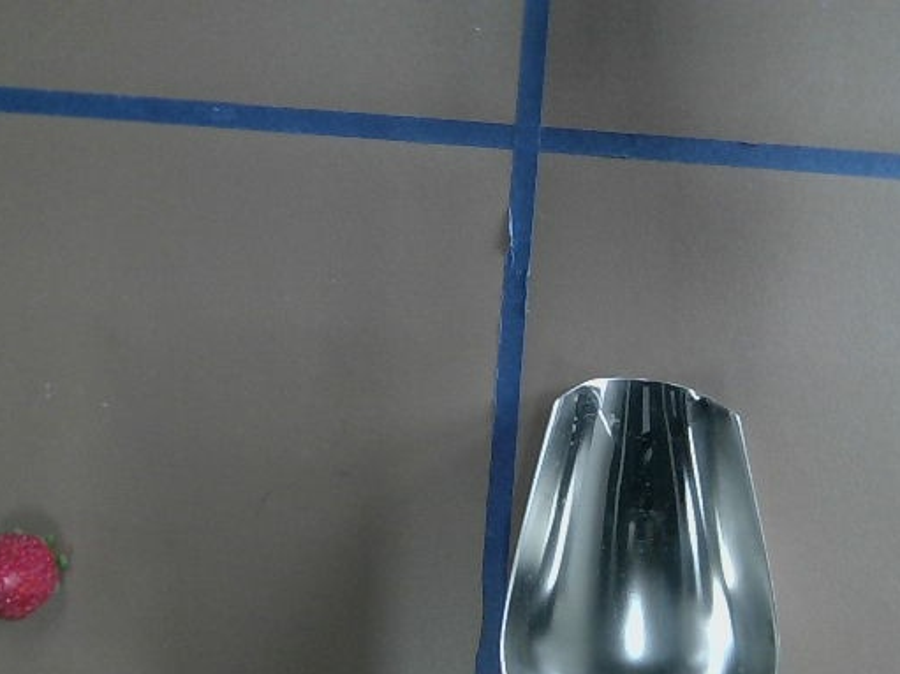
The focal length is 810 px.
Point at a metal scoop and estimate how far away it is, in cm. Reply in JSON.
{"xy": [641, 597], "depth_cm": 30.3}
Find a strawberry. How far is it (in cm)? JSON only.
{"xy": [13, 576], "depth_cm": 29.6}
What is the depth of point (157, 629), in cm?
32.1
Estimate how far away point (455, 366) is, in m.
0.324
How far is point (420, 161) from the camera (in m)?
0.323
